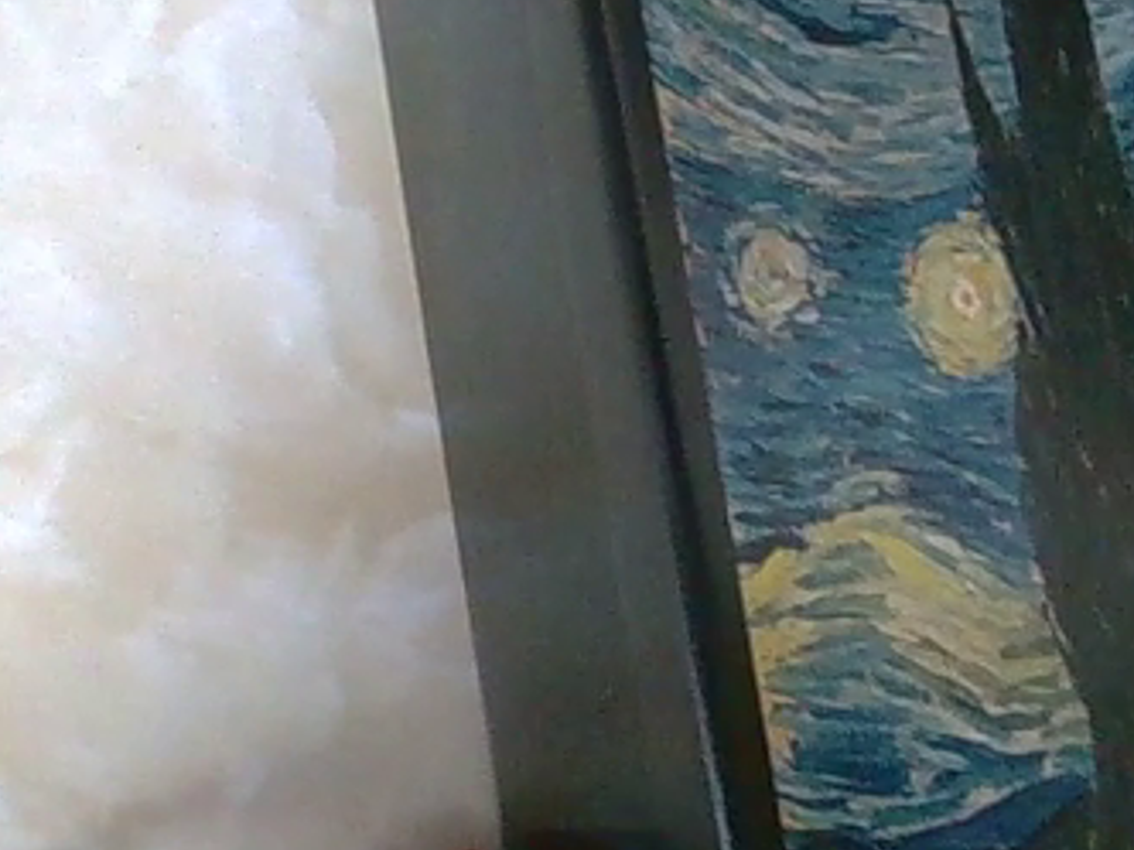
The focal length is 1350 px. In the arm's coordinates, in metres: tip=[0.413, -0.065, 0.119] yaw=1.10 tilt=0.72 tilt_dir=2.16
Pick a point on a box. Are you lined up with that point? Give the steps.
Box: pixel (1046, 69)
Spot straight below the gripper: (310, 651)
Offset right in the picture ≈ 0.056 m
Offset up in the picture ≈ 0.064 m
Picture right, in the arm's axes = (cos(yaw), sin(yaw)) = (cos(1.10), sin(1.10)) = (0.454, 0.891)
Picture up, in the arm's axes = (-sin(yaw), cos(yaw)) = (-0.891, 0.454)
Move = offset right × picture right + offset up × picture up = 0.056 × (0.454, 0.891) + 0.064 × (-0.891, 0.454) = (-0.032, 0.079) m
New position = tip + move = (0.413, -0.065) + (-0.032, 0.079) = (0.381, 0.014) m
Length of the move = √((-0.032)² + 0.079²) = 0.085 m
Lined up (within 0.02 m)? 0.085 ≥ 0.02, so no
